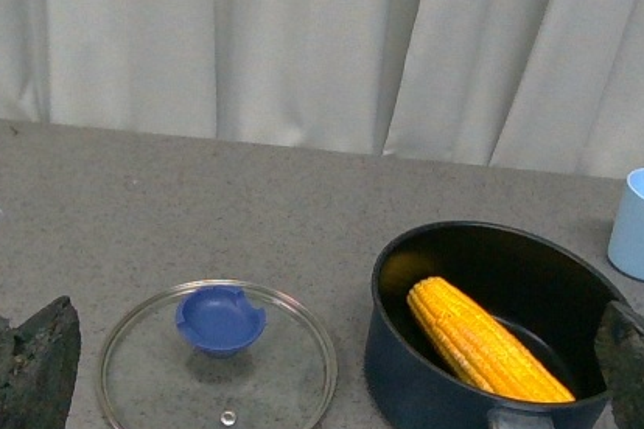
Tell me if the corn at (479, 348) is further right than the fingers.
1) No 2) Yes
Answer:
2) Yes
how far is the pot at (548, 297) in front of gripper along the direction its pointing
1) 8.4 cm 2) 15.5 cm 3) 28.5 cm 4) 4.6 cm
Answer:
3) 28.5 cm
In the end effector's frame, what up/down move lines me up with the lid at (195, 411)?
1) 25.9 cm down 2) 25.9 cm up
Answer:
1) 25.9 cm down
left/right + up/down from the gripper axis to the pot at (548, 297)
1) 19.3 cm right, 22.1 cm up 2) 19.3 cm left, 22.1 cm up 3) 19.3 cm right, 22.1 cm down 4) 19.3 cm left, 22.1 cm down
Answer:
3) 19.3 cm right, 22.1 cm down
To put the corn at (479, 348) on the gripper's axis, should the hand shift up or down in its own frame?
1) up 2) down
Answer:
2) down
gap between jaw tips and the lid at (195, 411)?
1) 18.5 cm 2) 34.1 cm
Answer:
2) 34.1 cm
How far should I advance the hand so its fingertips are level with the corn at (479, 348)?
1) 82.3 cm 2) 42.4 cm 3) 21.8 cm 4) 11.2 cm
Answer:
3) 21.8 cm
